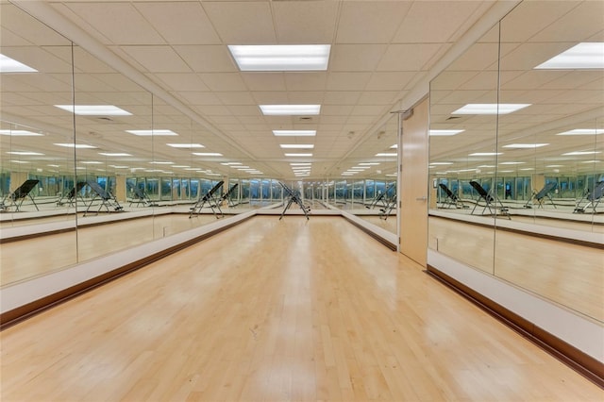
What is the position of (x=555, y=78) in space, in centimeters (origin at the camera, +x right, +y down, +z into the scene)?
(329, -159, 322)

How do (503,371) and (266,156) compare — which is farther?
(266,156)

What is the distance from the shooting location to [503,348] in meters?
1.75

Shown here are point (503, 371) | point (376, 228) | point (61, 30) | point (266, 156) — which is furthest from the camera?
point (266, 156)

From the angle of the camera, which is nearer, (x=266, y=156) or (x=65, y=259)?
(x=65, y=259)

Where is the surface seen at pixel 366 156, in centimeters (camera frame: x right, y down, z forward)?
(198, -137, 758)

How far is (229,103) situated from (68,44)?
2.25 meters

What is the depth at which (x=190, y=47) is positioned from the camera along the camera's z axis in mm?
2871

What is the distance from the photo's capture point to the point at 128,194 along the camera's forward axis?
6676mm

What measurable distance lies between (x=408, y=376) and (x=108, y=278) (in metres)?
3.41

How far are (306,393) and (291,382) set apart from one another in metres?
0.11

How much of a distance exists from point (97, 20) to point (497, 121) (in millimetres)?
5008

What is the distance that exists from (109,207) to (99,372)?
5926 millimetres

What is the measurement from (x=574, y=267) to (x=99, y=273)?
5714mm

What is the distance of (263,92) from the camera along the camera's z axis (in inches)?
159

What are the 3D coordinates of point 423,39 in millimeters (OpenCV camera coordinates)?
(1328, -1772, 2713)

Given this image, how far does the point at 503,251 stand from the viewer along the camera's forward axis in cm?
333

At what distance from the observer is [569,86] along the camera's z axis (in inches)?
125

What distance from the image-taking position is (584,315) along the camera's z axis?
5.32 feet

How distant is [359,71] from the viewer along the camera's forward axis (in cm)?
338

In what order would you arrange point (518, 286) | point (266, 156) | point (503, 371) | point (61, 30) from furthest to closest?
point (266, 156) > point (61, 30) > point (518, 286) > point (503, 371)

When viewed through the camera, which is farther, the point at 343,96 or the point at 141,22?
the point at 343,96

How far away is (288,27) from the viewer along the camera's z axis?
8.25 ft
